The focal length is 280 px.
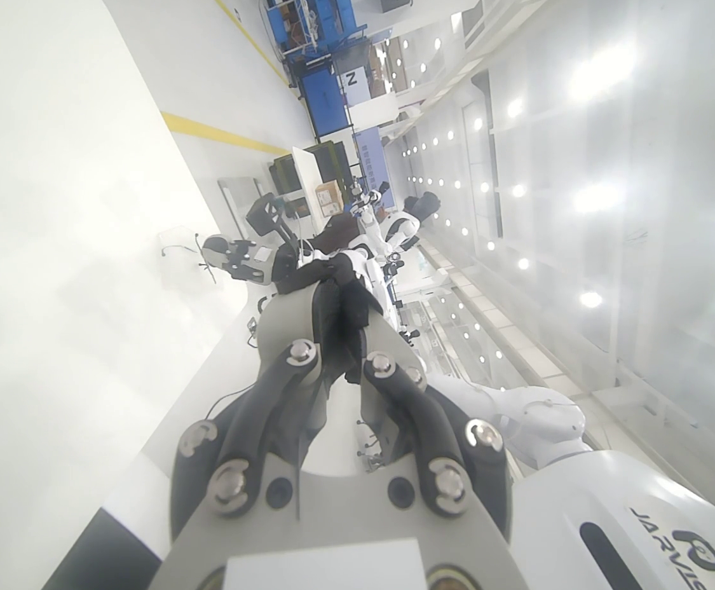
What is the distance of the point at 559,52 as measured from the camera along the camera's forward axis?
4359 mm

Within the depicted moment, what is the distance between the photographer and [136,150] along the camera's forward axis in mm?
438

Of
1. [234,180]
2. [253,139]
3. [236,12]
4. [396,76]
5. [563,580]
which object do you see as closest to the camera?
[563,580]

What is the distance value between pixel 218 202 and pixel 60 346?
196.4cm

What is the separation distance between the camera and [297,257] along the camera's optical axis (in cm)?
44.3

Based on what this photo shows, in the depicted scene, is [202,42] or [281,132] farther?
[281,132]

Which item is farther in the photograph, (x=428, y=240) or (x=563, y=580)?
(x=428, y=240)

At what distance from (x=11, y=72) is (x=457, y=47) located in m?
7.915

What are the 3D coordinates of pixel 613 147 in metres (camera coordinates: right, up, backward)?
(3.543, 2.045, -4.043)

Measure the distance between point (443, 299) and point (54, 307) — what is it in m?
7.153

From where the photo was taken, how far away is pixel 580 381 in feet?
18.312

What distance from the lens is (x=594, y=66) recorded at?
13.112 feet

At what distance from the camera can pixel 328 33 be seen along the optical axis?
16.888 feet

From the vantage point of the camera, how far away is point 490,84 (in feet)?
18.617

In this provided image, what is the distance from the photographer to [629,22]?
3544 mm

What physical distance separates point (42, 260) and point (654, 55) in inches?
223.21

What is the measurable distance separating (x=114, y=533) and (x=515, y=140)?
22.742ft

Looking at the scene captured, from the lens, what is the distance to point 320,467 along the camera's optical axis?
2.500 m

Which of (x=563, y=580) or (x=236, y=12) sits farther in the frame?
(x=236, y=12)

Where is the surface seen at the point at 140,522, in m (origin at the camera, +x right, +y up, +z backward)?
(-0.470, -0.492, -0.603)

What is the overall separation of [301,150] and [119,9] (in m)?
1.162

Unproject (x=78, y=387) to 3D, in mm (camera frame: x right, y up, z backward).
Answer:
(-286, -94, -281)

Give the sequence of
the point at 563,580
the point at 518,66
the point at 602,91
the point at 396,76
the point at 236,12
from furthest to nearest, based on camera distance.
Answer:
the point at 396,76, the point at 518,66, the point at 602,91, the point at 236,12, the point at 563,580
